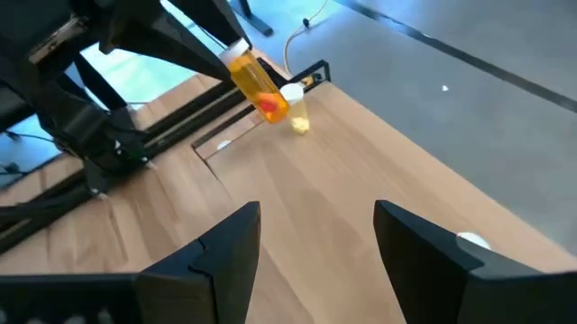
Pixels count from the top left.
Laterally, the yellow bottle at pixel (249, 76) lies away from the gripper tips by 4.0cm to the left.
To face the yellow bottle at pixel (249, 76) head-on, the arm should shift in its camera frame up.
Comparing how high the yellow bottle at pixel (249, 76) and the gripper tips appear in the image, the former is higher.
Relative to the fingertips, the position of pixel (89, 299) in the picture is lower.
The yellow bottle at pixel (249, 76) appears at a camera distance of 19.1cm.
